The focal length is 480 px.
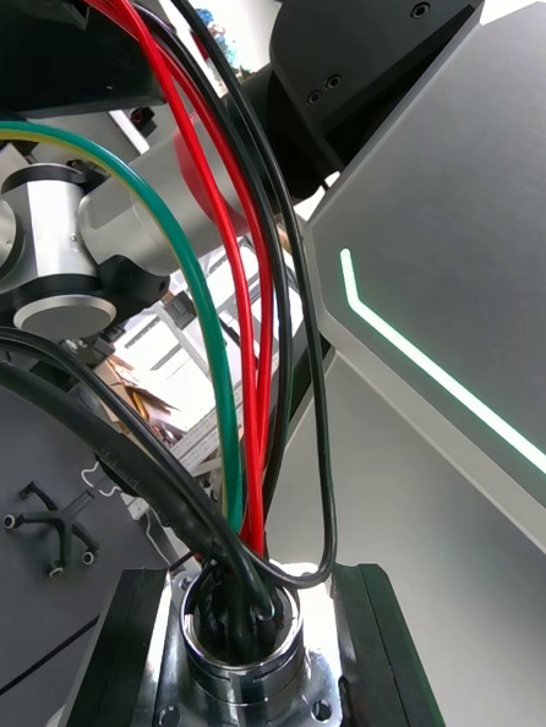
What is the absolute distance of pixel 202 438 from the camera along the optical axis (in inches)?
91.19

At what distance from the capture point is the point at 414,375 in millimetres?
150

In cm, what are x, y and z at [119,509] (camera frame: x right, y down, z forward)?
(-80.5, 76.7, 249.0)

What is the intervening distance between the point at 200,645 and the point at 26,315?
0.344 metres

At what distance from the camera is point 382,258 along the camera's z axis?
165 mm

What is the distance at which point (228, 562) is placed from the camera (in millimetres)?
92

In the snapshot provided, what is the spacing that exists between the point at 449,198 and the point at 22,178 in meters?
0.321

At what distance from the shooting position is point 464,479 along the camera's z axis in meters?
0.145

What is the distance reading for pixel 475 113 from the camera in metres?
0.154

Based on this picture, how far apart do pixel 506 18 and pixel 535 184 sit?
62mm

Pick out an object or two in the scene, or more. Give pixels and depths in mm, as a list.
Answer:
- round metal socket (238, 635): 83 mm

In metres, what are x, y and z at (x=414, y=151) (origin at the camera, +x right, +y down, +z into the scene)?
(0.048, -0.073, 0.165)

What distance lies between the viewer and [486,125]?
0.150 m

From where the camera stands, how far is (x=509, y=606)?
0.135 m

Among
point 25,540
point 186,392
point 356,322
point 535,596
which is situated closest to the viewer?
point 535,596

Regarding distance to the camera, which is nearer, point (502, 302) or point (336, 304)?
point (502, 302)

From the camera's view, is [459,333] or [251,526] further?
[459,333]

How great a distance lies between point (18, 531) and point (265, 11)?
9.680 ft
